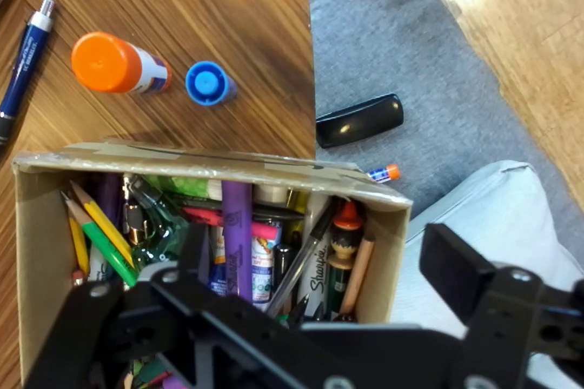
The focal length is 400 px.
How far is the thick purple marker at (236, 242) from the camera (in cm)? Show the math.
Actual span ≈ 1.6 cm
Edge pixels: (224, 242), (251, 242)
Span in the image = 251 - 224 = 27 px
Distance from the camera = focal length · actual span / span in the image = 400 · 1.6 / 27 = 23.7 cm
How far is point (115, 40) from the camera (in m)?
0.185
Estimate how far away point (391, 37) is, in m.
0.714
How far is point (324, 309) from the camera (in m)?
0.271
